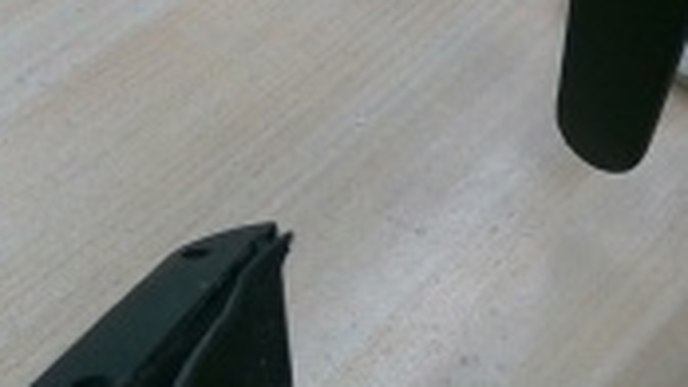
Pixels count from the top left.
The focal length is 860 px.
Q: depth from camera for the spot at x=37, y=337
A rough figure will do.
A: 147 mm
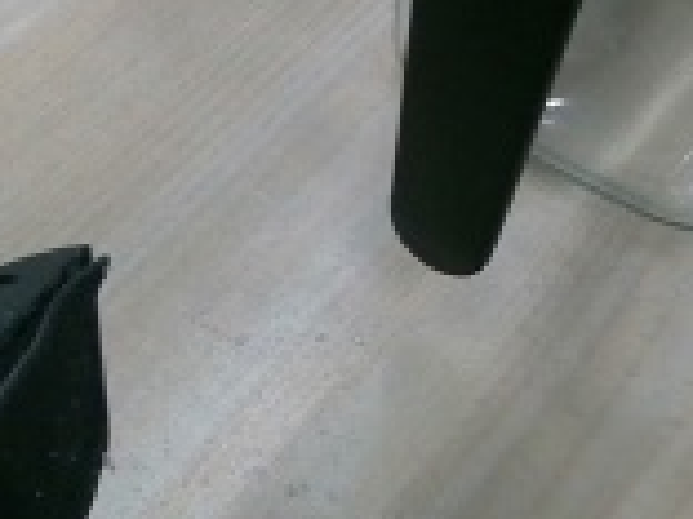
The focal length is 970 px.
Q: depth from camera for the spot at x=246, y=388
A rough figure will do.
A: 144 mm
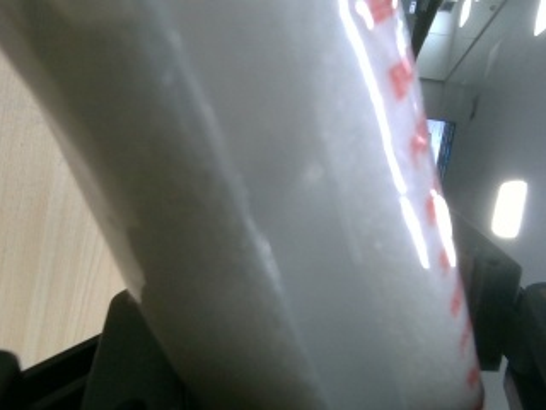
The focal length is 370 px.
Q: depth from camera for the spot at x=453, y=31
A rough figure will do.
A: 2660 mm
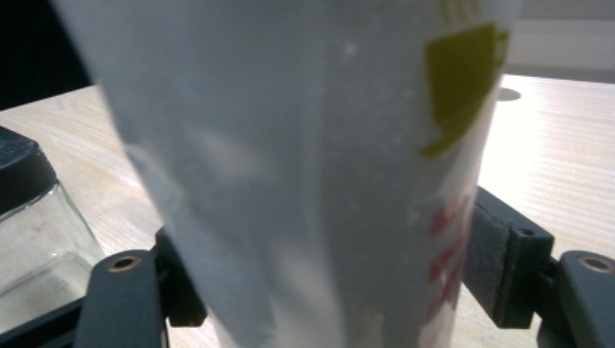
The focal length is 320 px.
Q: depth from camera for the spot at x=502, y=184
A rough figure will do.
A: 206 mm
